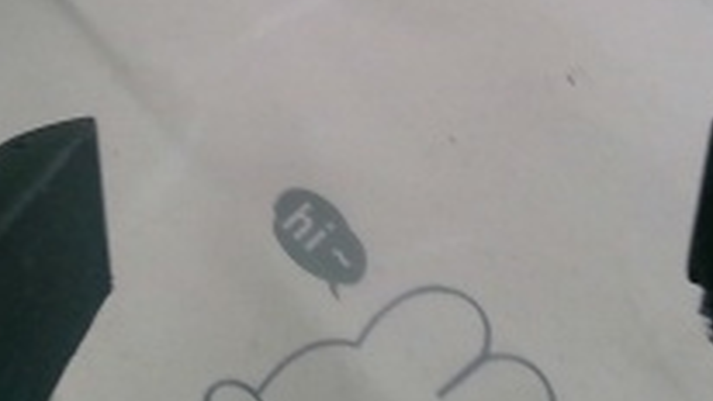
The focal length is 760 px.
(1) What depth would a depth sensor at the camera report for pixel 53,146?
Solution: 8.9 cm.
(2) For this image, determine the depth of pixel 628,312.
Solution: 20.1 cm.
(3) Need the farther of pixel 53,43 and pixel 261,333 from the camera.
Solution: Pixel 53,43.
(4) In three-dimensional space, how far apart are pixel 413,299 and pixel 351,357?
Solution: 2.2 cm.
